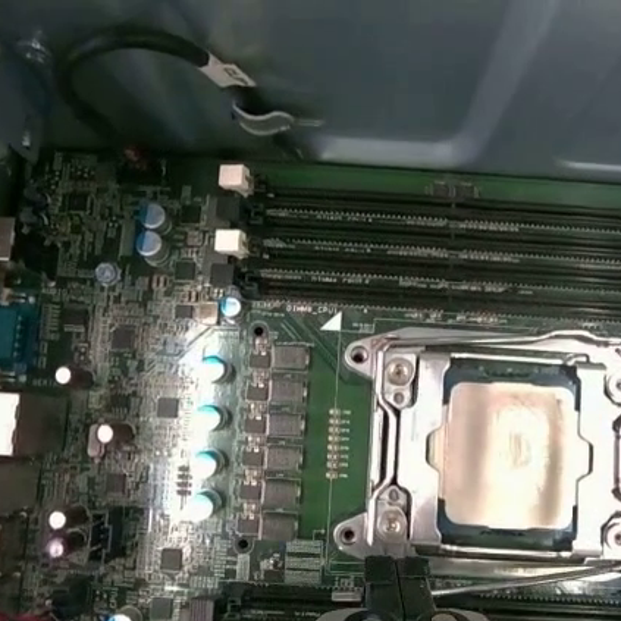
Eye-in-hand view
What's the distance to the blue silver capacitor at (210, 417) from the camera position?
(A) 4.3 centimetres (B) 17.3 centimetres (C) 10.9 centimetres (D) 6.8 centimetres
B
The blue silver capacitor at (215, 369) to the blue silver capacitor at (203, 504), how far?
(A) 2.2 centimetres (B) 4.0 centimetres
B
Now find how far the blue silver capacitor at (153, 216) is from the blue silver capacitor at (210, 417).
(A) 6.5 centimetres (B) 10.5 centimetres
A
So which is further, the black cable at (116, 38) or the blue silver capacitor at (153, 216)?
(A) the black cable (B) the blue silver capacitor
B
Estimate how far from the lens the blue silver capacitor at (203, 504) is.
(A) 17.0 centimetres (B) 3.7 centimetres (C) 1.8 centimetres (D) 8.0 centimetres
A
